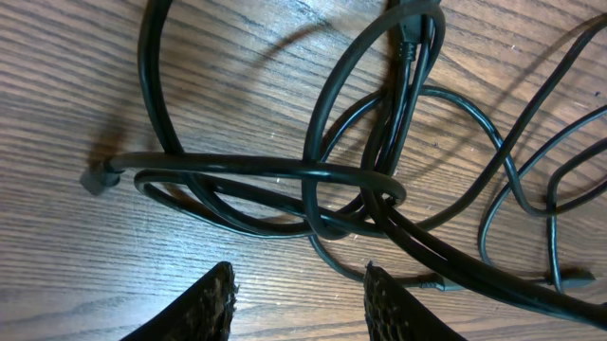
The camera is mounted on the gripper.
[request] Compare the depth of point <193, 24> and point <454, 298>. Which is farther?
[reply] point <454, 298>
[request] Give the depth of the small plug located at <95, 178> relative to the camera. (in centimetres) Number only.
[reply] 13.1
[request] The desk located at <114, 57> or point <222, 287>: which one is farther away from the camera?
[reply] desk located at <114, 57>
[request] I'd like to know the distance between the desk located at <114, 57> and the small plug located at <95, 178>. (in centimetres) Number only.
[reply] 5.2
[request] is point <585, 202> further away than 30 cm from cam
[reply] no
